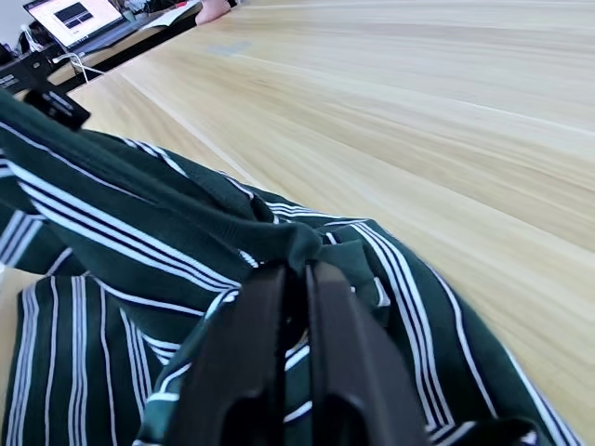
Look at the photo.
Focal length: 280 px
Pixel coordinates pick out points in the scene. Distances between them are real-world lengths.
Prompt: What distance separates the spot at pixel (174, 92) from the spot at pixel (40, 265)? A rough figure will do.
Response: 36 centimeters

Prompt: Which is closest to the camera between the spot at pixel (273, 169) and the spot at pixel (174, 92)?
Response: the spot at pixel (273, 169)

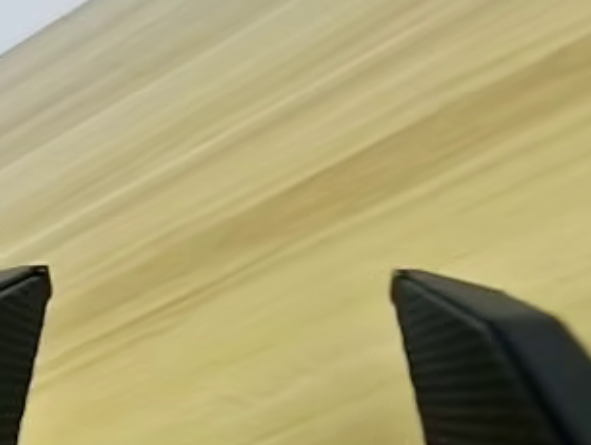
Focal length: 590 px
Prompt: What distance separates the spot at pixel (65, 84) from the spot at pixel (65, 276)? A rough figure will do.
Response: 25 centimeters

Prompt: Which is closest to the camera between the spot at pixel (227, 36) and the spot at pixel (416, 84)?
Response: the spot at pixel (416, 84)

